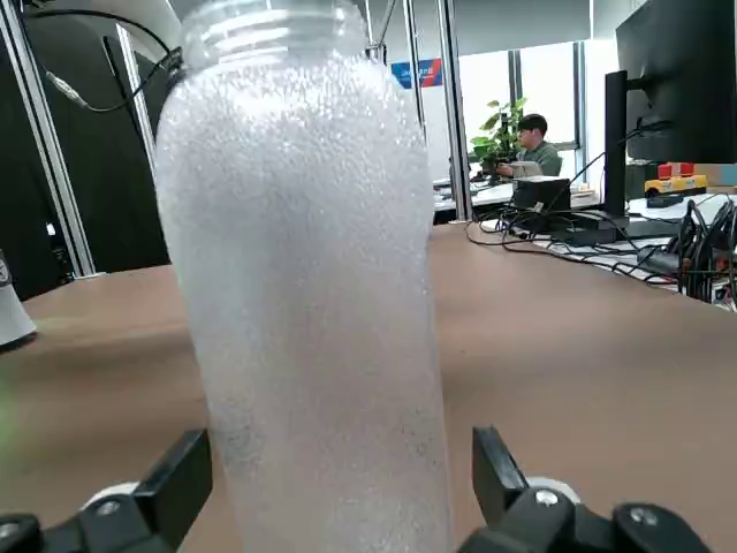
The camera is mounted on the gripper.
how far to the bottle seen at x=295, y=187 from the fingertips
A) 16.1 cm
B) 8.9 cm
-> B
